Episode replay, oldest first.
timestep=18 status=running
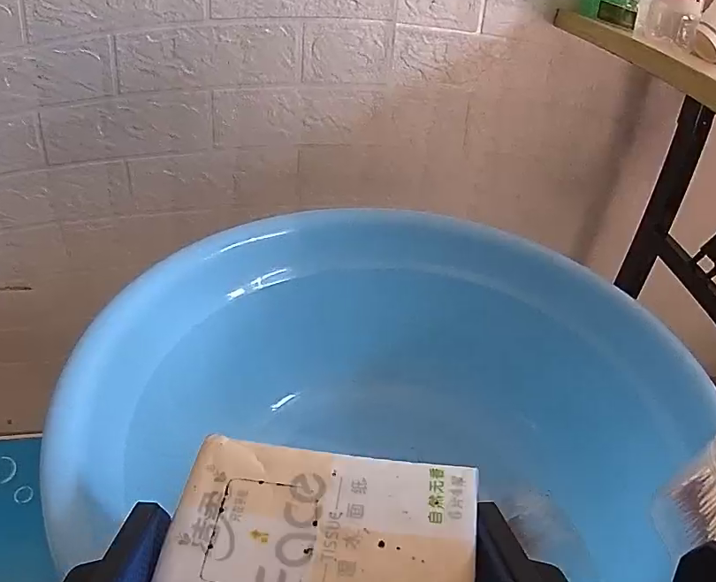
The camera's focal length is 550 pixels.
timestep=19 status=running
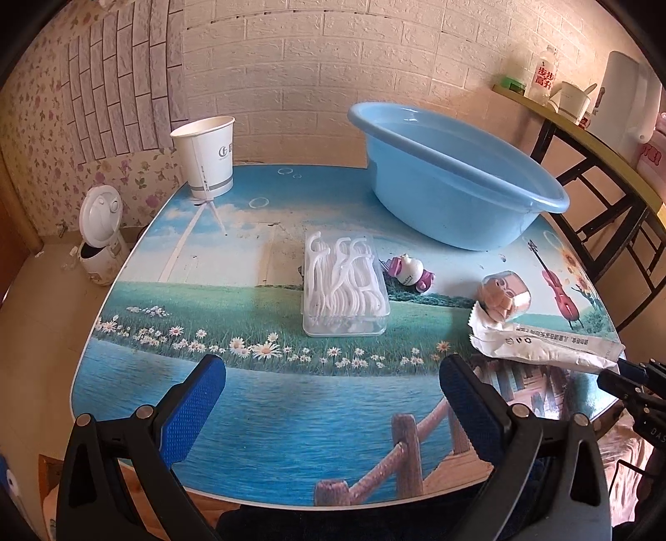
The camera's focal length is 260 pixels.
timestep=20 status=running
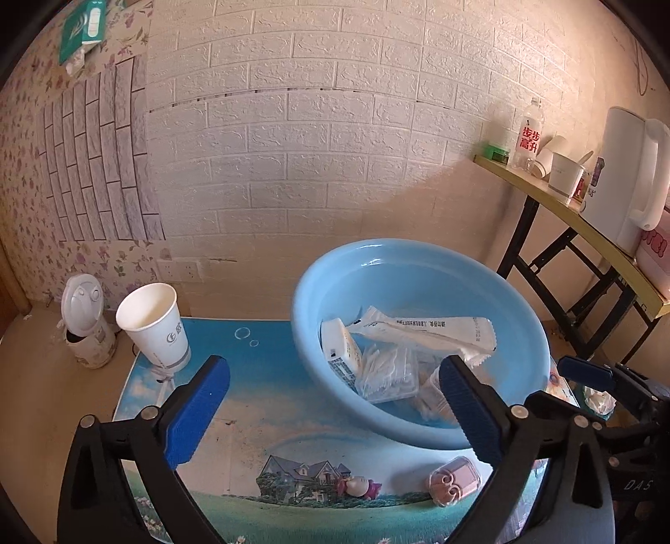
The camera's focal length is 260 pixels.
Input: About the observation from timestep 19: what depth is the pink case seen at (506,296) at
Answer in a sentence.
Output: The camera is 162 mm from the pink case seen at (506,296).
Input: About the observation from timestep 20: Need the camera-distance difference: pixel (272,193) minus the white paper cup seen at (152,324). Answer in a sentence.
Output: Pixel (272,193) sits 433 mm further back.
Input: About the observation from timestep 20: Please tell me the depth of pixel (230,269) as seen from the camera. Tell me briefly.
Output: About 768 mm.
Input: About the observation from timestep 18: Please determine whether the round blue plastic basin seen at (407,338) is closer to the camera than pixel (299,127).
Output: yes
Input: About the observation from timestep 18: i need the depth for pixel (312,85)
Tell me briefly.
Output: Estimated at 578 mm.
